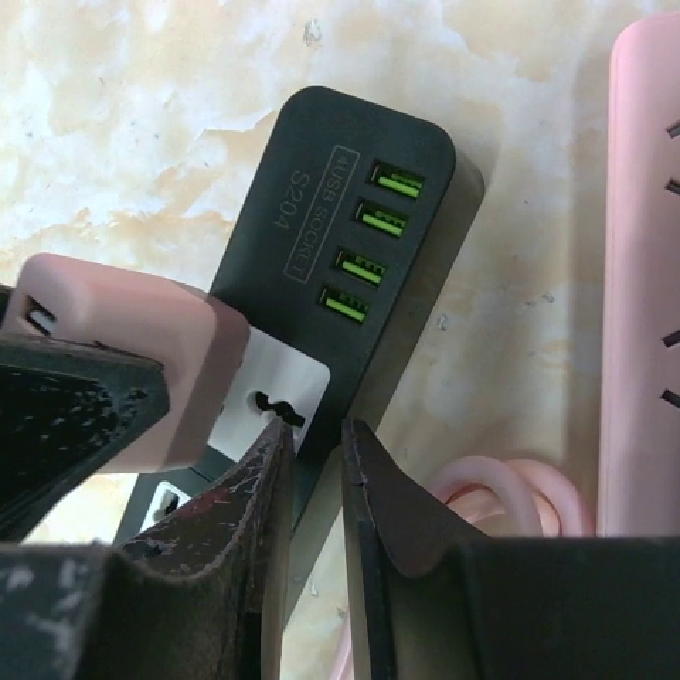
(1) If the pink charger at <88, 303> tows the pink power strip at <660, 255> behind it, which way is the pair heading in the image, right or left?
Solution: Left.
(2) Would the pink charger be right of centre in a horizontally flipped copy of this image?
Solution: Yes.
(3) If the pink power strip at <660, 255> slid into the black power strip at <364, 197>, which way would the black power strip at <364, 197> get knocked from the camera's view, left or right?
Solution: Left.
